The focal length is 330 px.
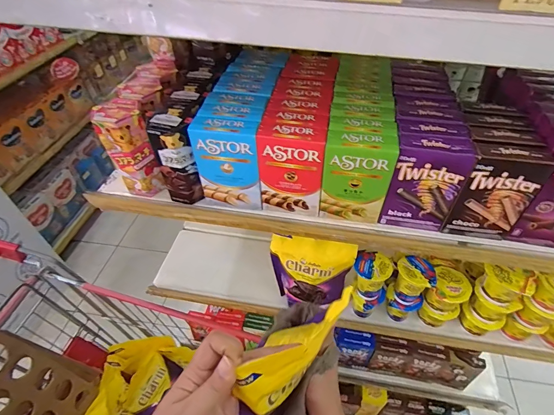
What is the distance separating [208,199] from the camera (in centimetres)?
51.1

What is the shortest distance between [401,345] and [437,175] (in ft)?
1.83

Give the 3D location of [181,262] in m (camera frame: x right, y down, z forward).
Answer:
(-0.227, 0.131, 0.807)

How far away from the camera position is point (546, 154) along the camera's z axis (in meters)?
0.36

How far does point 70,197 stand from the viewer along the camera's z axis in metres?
1.79

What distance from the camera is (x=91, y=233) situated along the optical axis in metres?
1.90

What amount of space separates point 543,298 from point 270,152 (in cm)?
51.9

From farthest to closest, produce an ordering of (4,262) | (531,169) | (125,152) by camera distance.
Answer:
(4,262), (125,152), (531,169)

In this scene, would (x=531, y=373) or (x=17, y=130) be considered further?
(x=17, y=130)

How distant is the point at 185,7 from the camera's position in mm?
290

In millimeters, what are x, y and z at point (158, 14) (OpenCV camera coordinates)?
(-104, -171, 299)

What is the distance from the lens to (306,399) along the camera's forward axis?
1.288ft

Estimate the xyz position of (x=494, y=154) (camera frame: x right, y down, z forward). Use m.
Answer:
(0.252, -0.061, 0.367)

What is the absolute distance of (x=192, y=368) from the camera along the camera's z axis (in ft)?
0.99

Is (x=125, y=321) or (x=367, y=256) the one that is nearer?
(x=367, y=256)

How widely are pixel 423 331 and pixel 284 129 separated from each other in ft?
1.73

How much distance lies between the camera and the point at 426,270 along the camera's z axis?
57.8 centimetres

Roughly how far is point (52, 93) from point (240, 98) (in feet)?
4.98

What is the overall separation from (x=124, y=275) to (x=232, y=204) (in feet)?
5.11

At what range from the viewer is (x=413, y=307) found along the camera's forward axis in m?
0.62

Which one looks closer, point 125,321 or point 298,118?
point 298,118

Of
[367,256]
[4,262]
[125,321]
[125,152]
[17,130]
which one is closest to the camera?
[125,152]

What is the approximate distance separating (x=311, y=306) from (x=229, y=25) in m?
0.34
